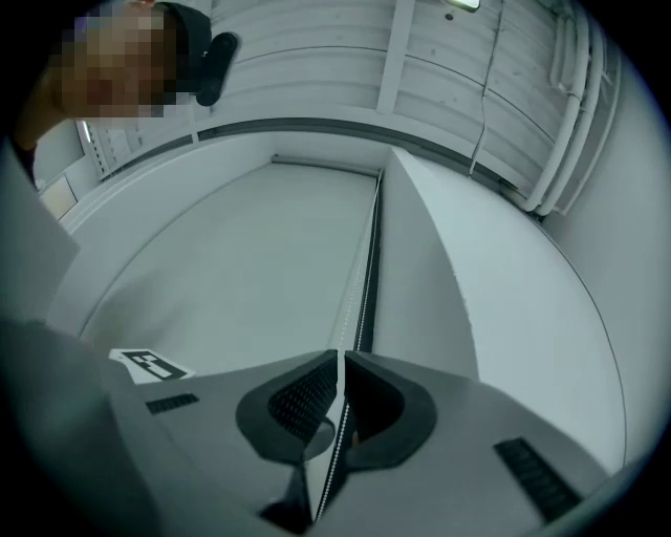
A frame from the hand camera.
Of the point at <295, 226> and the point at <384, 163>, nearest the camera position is the point at <295, 226>.
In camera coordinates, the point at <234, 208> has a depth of 21 inches.
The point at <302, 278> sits 14 inches from the camera.
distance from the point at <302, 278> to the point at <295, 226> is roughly 8 inches
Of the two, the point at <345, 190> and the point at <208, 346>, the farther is the point at <345, 190>.
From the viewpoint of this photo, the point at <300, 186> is 27 inches away.
